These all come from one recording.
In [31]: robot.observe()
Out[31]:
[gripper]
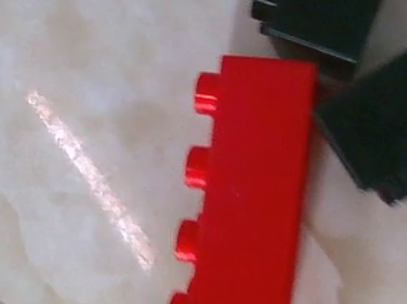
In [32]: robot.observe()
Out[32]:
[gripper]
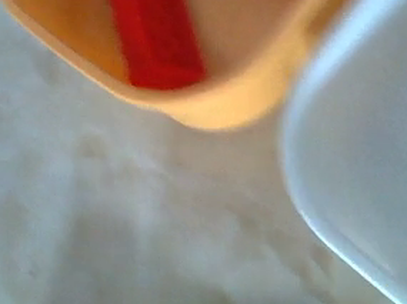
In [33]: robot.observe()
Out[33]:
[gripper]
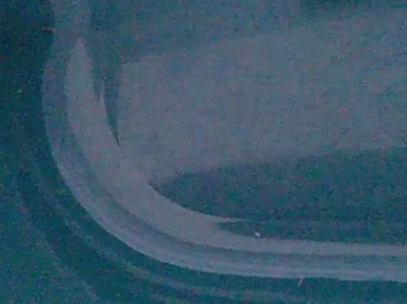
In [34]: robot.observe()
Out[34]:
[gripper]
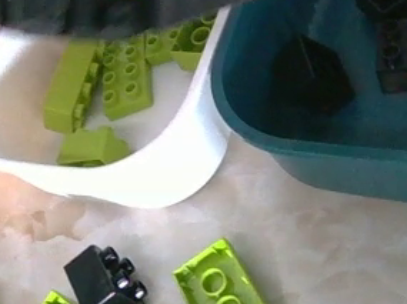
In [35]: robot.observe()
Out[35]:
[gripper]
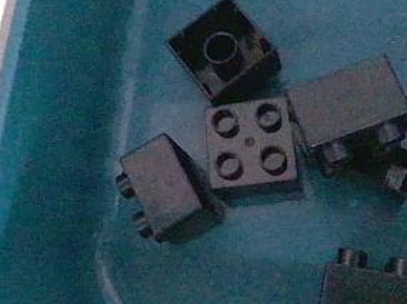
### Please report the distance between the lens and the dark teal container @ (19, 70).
18.2cm

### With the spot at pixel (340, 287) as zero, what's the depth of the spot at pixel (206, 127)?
3.4cm

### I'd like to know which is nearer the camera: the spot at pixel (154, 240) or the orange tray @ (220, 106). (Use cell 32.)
the orange tray @ (220, 106)

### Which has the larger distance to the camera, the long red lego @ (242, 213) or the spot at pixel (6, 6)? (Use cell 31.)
the spot at pixel (6, 6)

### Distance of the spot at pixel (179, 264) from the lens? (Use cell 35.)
21.4cm

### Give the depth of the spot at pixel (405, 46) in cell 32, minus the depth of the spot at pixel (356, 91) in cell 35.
7.9cm

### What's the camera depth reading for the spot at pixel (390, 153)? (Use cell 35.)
18.7cm

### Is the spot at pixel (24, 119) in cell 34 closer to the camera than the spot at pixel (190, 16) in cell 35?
nope

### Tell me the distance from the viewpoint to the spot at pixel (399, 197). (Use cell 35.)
19.4cm

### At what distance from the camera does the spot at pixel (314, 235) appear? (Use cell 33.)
9.7cm

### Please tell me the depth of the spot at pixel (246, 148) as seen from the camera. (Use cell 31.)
11.2cm

